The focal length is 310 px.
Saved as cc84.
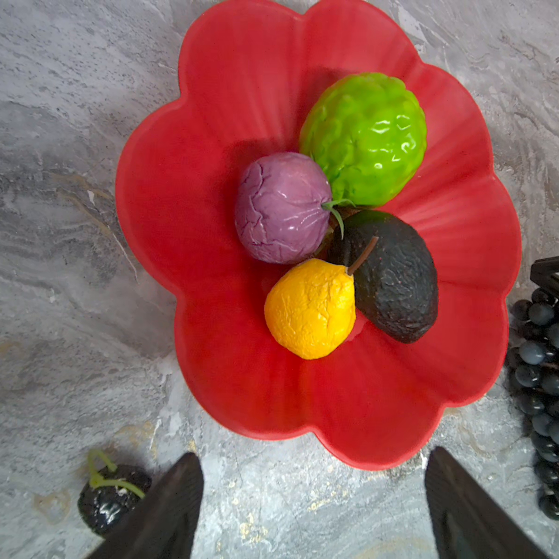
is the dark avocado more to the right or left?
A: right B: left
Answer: A
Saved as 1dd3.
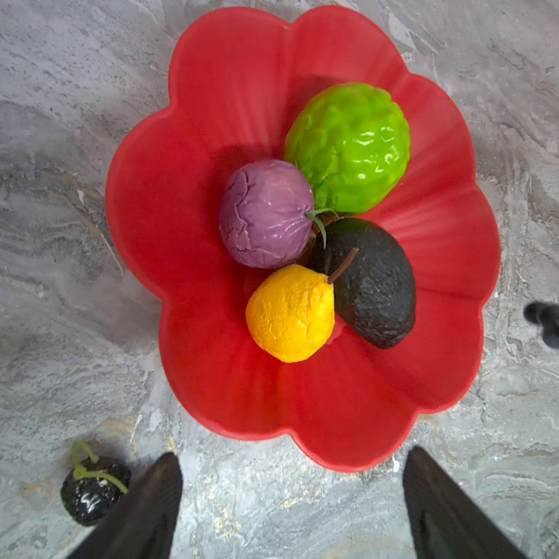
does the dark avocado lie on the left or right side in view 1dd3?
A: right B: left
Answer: A
